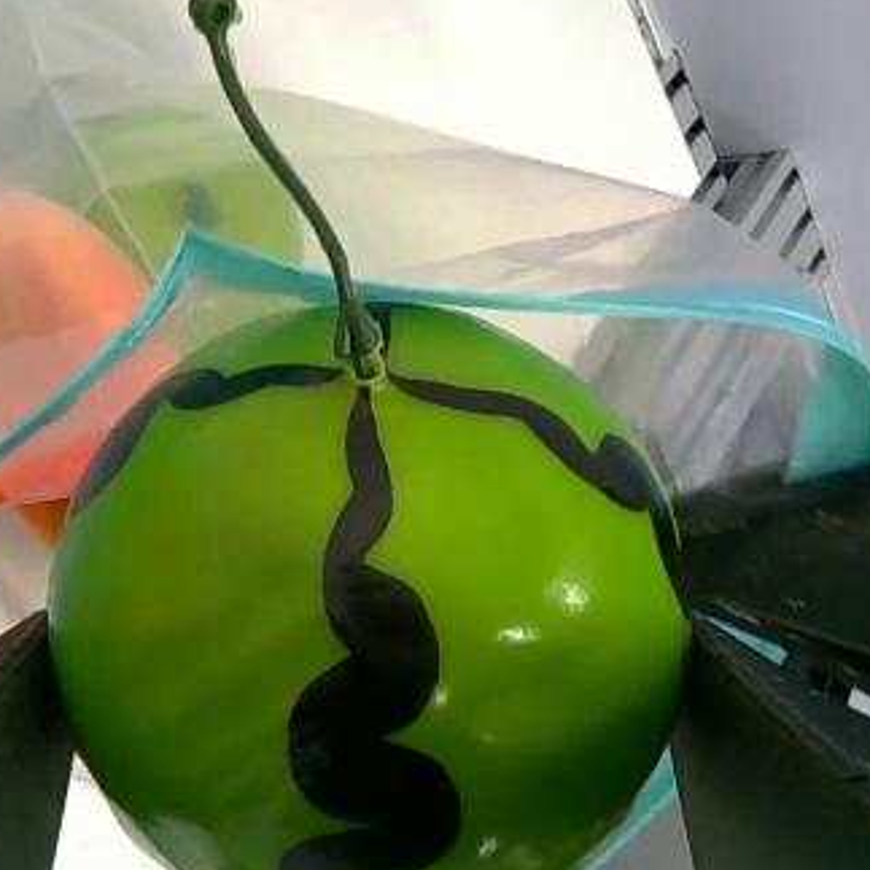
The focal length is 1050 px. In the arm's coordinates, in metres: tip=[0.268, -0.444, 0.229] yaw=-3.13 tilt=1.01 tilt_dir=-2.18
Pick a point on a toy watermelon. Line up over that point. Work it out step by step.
Toy watermelon: pixel (370, 653)
Going straight down, the gripper lands at: (381, 636)
Offset right in the image ≈ -0.028 m
Offset up in the image ≈ 0.008 m
Image right, in the arm's axes = (cos(yaw), sin(yaw)) = (cos(-3.13), sin(-3.13)) = (-1.000, -0.012)
Image up, in the arm's axes = (-sin(yaw), cos(yaw)) = (0.012, -1.000)
Move = offset right × image right + offset up × image up = -0.028 × (-1.000, -0.012) + 0.008 × (0.012, -1.000) = (0.028, -0.008) m
New position = tip + move = (0.268, -0.444) + (0.028, -0.008) = (0.296, -0.452) m
Length of the move = √(0.028² + (-0.008)²) = 0.029 m
Lined up already (within 0.02 m)? 0.029 ≥ 0.02, so no
